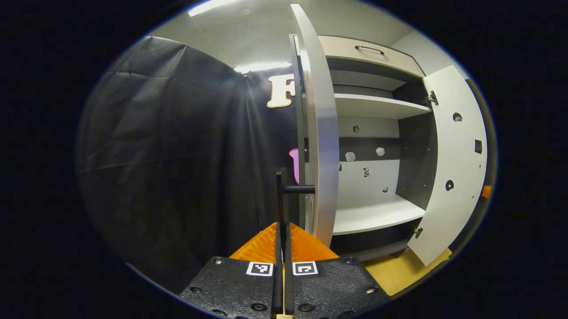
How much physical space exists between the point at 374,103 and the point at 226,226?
93.3 centimetres

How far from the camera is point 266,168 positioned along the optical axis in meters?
0.880

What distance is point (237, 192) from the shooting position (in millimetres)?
764

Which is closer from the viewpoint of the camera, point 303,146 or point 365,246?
point 303,146

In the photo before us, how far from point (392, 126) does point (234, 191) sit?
0.905 meters

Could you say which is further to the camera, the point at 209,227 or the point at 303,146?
the point at 209,227

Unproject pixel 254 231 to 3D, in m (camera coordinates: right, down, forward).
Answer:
(-0.204, 0.546, 0.855)

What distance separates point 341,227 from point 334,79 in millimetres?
644

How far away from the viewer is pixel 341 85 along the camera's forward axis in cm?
52.1

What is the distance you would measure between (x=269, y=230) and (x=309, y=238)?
0.038 m

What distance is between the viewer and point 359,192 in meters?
0.584

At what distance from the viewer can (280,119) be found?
838mm

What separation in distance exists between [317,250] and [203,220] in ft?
2.014

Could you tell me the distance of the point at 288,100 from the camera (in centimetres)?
79.1

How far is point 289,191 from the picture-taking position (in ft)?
0.409

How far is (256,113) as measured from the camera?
2.744 feet

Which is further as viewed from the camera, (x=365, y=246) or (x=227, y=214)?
(x=227, y=214)

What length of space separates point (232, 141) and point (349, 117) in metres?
0.609

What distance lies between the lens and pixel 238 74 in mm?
729

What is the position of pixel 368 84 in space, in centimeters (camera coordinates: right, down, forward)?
(37.1, -38.2, 45.1)

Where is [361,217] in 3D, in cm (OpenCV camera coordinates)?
(30.2, 24.8, 44.8)

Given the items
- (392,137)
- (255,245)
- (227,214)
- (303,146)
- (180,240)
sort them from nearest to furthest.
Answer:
(255,245) → (303,146) → (180,240) → (392,137) → (227,214)

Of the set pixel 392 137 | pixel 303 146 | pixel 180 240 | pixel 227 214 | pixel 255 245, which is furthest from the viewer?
pixel 227 214
